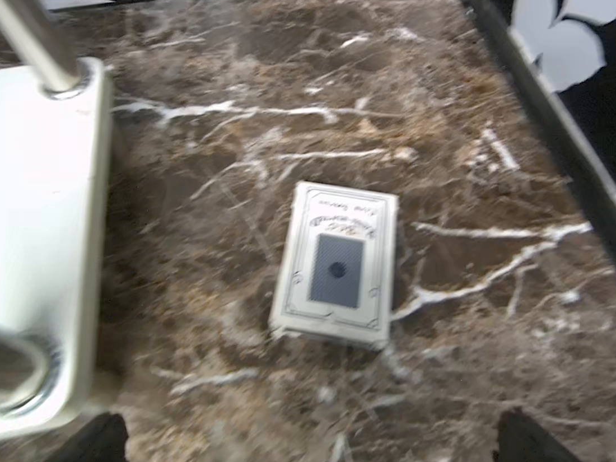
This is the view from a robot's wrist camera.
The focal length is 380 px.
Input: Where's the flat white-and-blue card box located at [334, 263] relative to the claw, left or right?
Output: right
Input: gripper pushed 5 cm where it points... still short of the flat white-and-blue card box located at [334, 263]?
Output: Yes.
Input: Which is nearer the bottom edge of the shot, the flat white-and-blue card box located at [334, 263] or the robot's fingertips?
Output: The robot's fingertips.
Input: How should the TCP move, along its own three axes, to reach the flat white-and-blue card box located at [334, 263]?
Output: 1.6 cm to the right, then 3.7 cm down, then 12.5 cm forward.
